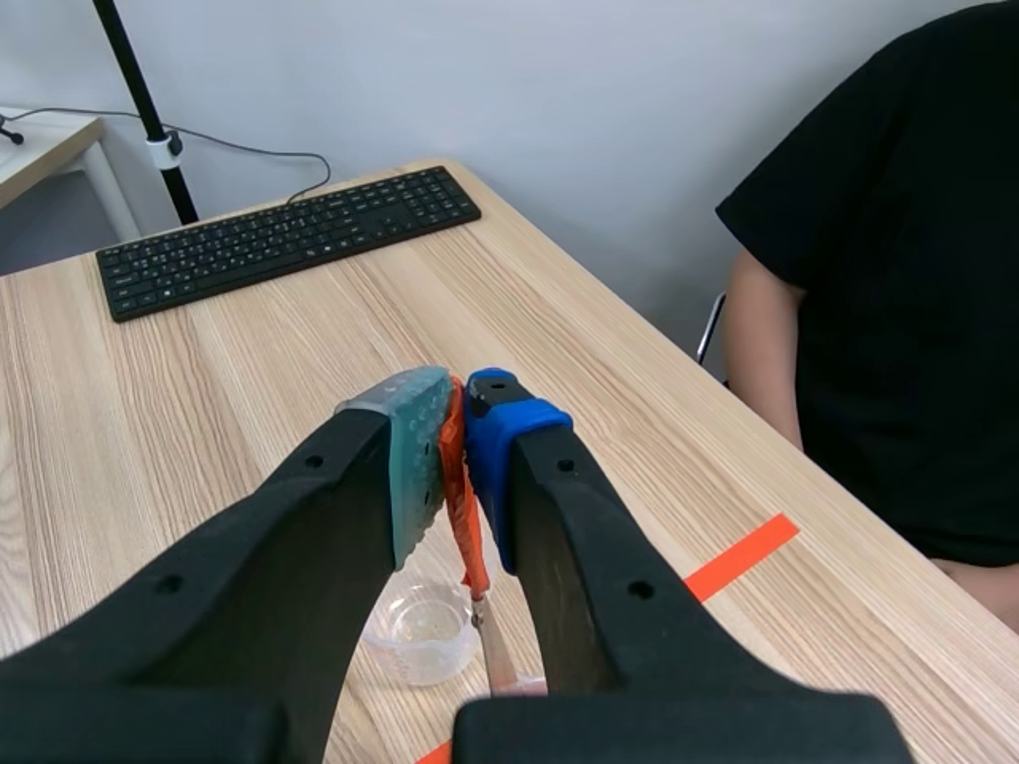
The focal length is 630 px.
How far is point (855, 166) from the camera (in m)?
0.603
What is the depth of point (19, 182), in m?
0.820
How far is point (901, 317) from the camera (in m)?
0.588
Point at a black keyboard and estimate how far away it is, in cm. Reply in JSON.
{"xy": [175, 269], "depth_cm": 66.7}
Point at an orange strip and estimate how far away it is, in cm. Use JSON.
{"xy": [709, 580], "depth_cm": 45.9}
